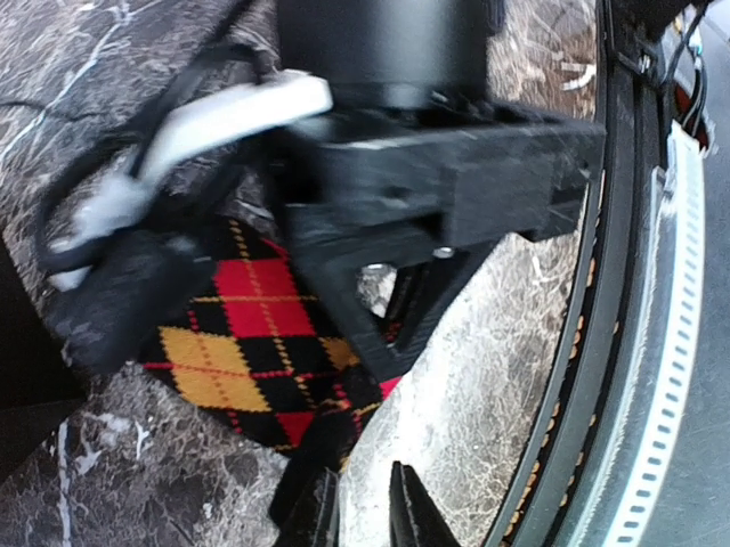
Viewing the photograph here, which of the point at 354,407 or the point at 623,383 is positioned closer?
the point at 354,407

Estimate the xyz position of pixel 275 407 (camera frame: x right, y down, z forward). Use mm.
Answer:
(-34, 56, 157)

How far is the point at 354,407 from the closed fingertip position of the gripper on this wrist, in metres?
0.049

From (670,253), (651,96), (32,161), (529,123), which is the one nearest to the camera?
(529,123)

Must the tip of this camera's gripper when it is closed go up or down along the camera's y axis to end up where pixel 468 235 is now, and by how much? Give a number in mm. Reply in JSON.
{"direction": "up", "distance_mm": 59}

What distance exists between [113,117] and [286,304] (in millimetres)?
152

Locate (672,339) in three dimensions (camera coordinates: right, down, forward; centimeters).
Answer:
(21.1, 4.2, 19.9)

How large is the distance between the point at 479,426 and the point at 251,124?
17.1 cm

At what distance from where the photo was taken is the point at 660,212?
21.8 cm

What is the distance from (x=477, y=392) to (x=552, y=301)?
0.217 ft

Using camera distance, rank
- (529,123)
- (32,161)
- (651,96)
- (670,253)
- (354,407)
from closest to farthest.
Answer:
(529,123), (354,407), (32,161), (670,253), (651,96)

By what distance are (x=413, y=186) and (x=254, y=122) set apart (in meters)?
0.030

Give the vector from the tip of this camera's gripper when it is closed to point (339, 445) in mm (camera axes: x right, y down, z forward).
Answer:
(-8, 9, 41)

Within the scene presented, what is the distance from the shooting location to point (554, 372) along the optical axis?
188 mm

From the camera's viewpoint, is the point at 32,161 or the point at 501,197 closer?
the point at 501,197

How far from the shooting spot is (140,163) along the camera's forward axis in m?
0.062

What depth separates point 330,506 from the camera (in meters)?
0.073

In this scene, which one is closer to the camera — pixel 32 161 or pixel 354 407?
pixel 354 407

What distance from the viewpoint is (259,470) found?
0.160m

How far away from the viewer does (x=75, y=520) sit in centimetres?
13.9

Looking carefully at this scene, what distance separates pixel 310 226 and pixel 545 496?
0.640 feet

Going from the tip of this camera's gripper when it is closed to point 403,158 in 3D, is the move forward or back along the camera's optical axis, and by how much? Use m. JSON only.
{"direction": "back", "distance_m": 0.036}

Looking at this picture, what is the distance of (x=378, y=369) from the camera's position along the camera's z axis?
13.8 centimetres

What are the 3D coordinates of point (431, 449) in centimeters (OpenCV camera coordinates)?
(3.6, 8.3, 17.2)

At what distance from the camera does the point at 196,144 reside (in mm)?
63

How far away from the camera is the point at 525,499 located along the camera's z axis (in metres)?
0.172

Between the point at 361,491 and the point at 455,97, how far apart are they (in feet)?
0.543
